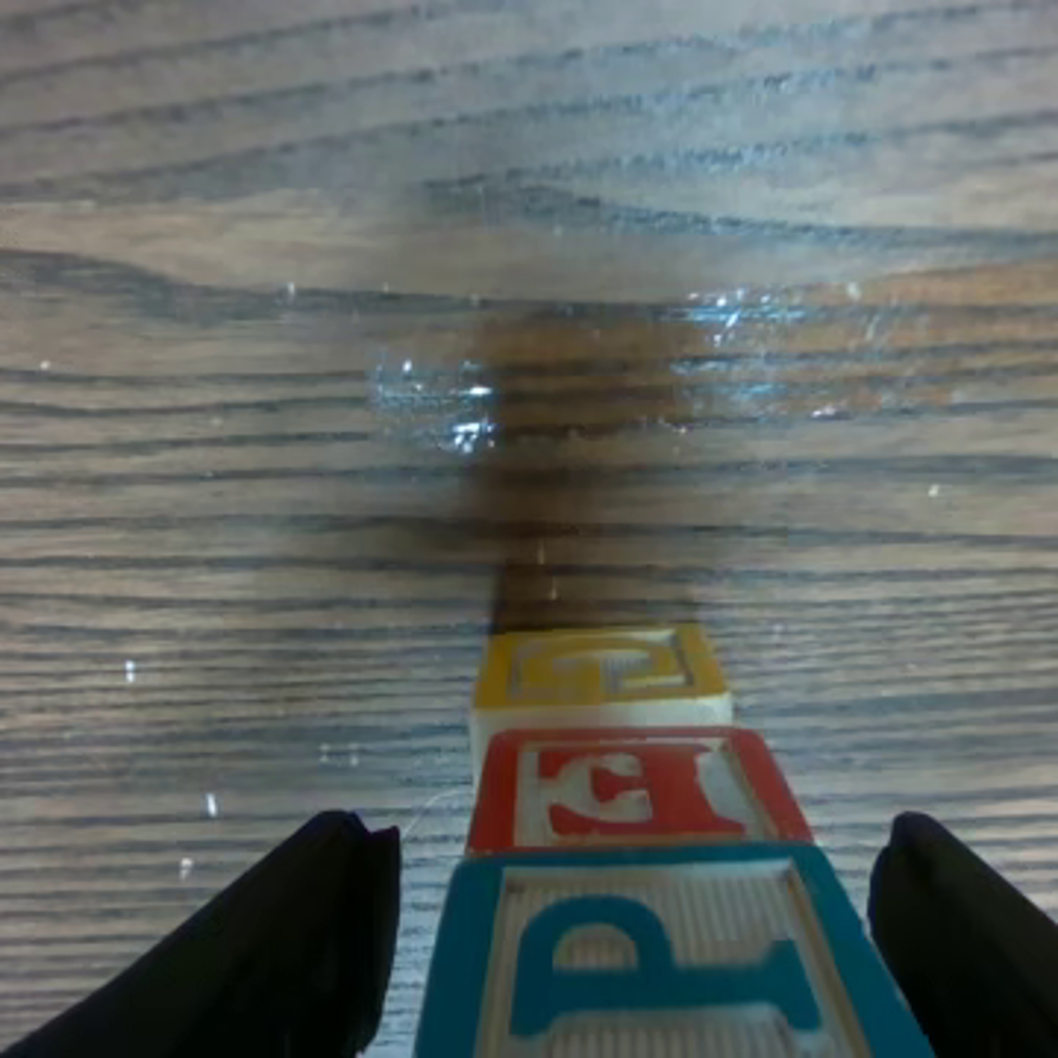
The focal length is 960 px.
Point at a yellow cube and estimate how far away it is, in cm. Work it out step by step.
Location: (577, 677)
Edge pixels: (470, 708), (712, 659)
Size in pixels = sqrt((712 - 470)**2 + (708 - 659)**2) = 247 px
Actual size ~ 3.1 cm
Depth = focal length * actual size / size in pixels = 960 * 3.1 / 247 = 12.0 cm
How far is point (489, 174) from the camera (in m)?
0.124
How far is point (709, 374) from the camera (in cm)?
13.0
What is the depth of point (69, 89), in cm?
12.1
